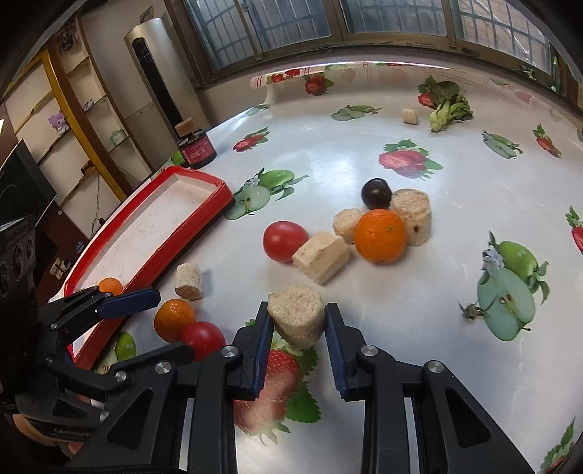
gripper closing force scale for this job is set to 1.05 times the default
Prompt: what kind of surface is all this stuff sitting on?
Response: it's a shiny, pale table covering printed with fruit and leaves.

Prompt: Depth check: which is nearer the camera, pixel (341,337) or pixel (304,278)?
Response: Pixel (341,337).

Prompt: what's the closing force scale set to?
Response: it's set to 1.05 times the default.

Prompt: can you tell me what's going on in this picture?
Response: a black gripper is holding a beige chunk above a table scattered with round fruit-like items, more beige chunks and a red and white tray, with windows behind.

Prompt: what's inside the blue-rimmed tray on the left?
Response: the tray on the left actually has a red rim, and its white inside looks mostly empty.

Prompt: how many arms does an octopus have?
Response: an octopus has eight arms.

